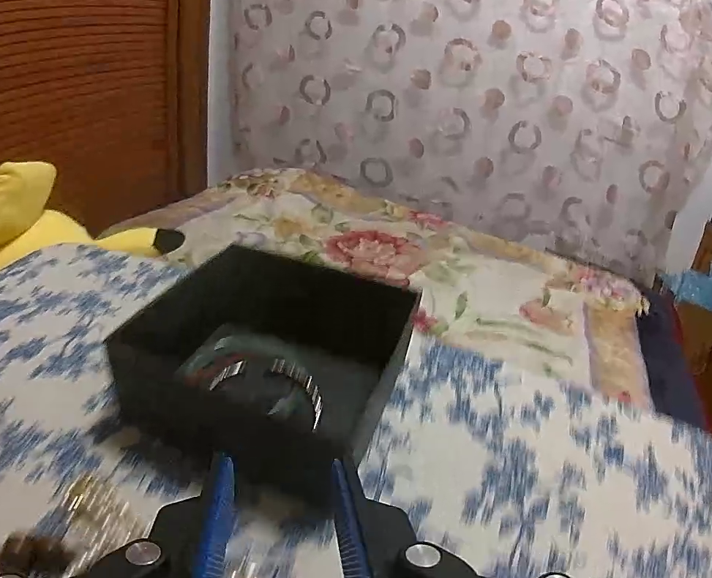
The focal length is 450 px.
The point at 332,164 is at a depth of 214.1cm.
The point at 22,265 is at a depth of 35.5cm.
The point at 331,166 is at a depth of 214.6cm.
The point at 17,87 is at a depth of 67.5cm.
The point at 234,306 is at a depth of 30.3cm.
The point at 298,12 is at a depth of 184.1cm.
